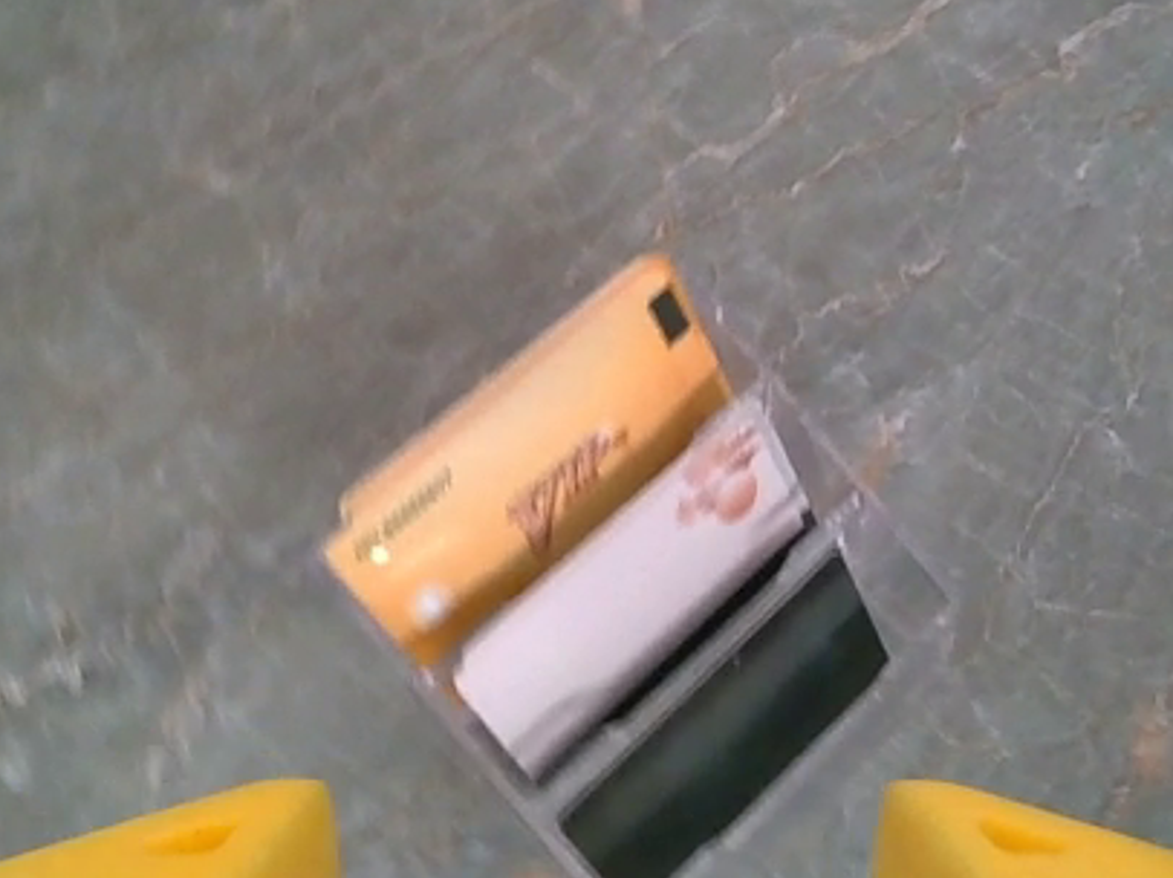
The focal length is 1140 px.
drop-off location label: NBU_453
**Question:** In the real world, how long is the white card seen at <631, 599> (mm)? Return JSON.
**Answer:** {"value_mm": 88}

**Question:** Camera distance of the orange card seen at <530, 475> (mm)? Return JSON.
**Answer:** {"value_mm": 242}

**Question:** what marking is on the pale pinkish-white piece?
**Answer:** a reddish-brown paw print

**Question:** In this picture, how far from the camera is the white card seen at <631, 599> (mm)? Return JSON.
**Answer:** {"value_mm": 245}

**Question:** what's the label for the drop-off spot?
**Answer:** NBU_453

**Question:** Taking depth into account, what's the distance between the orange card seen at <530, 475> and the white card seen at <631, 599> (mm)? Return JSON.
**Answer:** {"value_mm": 35}

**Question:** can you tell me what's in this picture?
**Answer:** a clear holder with an orange card, a pale card and a dark panel lies on a grey-green marbled surface, with two yellow gripper fingers at the bottom edge.

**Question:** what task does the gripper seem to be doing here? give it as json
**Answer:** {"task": "reaching for a clear holder with cards in it"}

